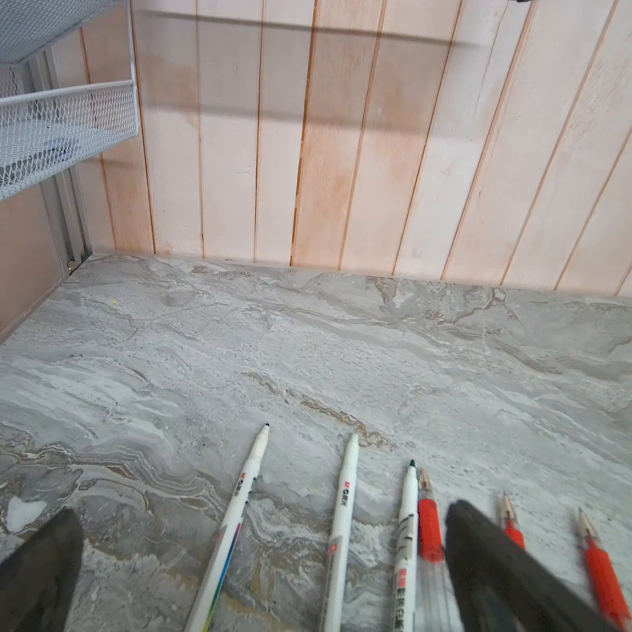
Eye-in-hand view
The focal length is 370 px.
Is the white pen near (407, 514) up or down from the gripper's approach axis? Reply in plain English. In gripper coordinates, pointing straight at the white pen near (407, 514) requires the gripper to move down.
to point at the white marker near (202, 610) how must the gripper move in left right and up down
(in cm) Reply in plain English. Move the gripper 2.8 centimeters to the left and 10.4 centimeters down.
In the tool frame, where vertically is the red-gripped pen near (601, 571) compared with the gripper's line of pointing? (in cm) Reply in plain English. A correction of 11.1 centimeters down.
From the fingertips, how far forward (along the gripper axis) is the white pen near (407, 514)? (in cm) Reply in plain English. About 7.6 centimeters, forward only.
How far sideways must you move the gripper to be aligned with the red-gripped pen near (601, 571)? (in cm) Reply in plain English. Estimate: 17.4 centimeters to the right.
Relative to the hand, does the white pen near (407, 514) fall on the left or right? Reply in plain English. Looks like right.
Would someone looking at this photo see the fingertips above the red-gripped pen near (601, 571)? Yes.
